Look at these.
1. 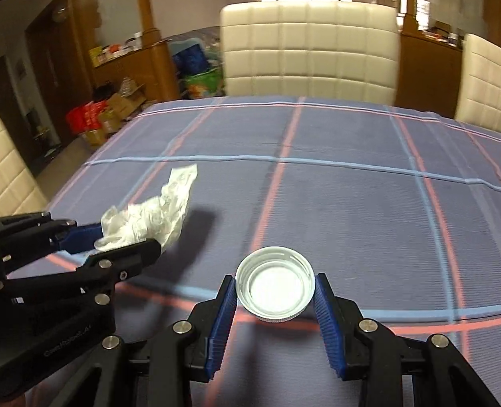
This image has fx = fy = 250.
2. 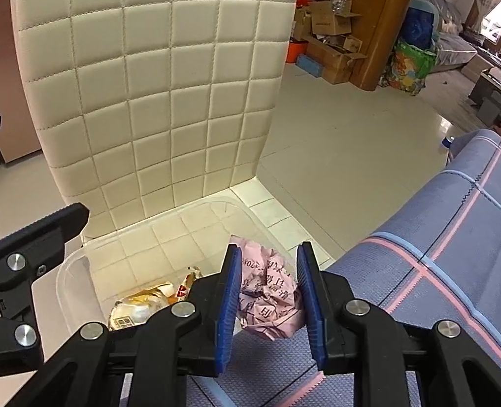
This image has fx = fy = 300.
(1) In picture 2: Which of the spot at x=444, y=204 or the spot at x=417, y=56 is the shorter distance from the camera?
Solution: the spot at x=444, y=204
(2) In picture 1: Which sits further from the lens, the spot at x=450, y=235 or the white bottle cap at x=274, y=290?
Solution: the spot at x=450, y=235
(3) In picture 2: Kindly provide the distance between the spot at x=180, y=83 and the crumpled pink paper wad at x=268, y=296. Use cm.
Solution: 36.0 cm
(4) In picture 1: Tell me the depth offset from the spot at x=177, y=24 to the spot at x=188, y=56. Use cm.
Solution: -74.9 cm
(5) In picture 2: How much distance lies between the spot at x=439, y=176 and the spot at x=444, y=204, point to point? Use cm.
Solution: 6.8 cm
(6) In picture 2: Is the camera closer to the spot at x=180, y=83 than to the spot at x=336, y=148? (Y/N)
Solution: Y
